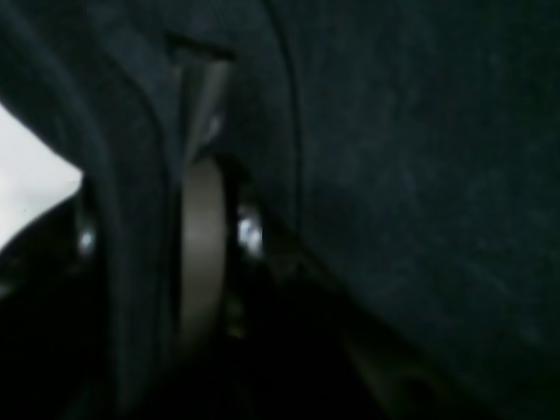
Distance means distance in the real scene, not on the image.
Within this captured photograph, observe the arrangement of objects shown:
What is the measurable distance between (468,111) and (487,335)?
59mm

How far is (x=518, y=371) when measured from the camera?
0.159 meters

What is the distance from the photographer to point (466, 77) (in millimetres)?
141

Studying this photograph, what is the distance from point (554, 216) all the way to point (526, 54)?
0.042 m

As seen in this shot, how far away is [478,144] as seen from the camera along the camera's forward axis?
0.475 feet

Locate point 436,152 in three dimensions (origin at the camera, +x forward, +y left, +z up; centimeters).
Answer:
(14.1, -3.7, 1.4)

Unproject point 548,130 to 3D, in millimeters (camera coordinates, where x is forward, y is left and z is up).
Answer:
(149, -65, 20)

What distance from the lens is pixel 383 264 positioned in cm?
14.3

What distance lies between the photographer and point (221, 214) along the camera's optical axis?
9.3cm

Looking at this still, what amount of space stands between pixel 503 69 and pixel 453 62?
1.3cm

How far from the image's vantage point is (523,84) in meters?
0.146

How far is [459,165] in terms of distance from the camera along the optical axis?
14.4cm

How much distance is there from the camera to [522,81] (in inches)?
5.73

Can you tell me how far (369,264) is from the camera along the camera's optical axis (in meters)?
0.141

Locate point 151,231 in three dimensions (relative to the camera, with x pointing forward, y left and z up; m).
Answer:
(0.093, 0.023, -0.004)
